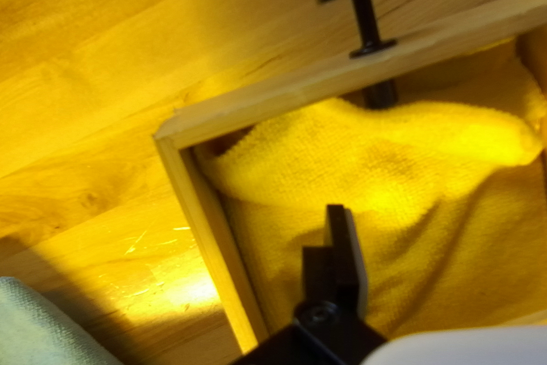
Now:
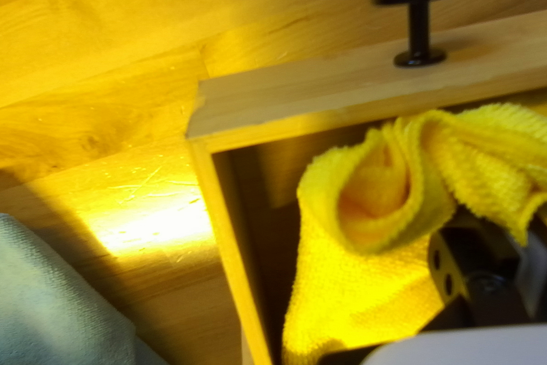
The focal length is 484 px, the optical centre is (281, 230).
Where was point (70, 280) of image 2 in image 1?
[79, 339]
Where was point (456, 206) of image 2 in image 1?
moved
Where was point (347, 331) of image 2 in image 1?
hidden
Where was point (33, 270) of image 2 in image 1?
[41, 331]
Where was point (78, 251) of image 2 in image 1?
[86, 311]
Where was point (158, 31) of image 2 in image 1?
[143, 87]
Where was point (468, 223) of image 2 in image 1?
moved
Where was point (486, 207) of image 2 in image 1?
moved
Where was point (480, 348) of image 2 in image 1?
on the gripper
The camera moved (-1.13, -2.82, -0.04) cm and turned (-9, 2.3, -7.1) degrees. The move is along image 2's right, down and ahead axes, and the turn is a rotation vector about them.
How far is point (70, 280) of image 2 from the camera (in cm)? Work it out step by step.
Match in image 1: (79, 339)
Lens distortion: small
Without the rotation = (79, 339) rotated by (9, -2.3, 7.1) degrees = (53, 236)
Disparity in y = 236 - 280 = -44 px
Pixels from centre = 236 - 230 = 6 px
Depth = (focal length * move down - pixels from centre * move ahead) / disparity = (484 * (-2.82) - 6 * (-0.04)) / (-44) = (-1364.88 - (-0.24)) / (-44) = -1364.64 / (-44) = 31.0 cm
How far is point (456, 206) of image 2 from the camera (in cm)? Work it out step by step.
Match in image 1: it moved, so can't triangulate
Estimated depth ~ 13.9 cm
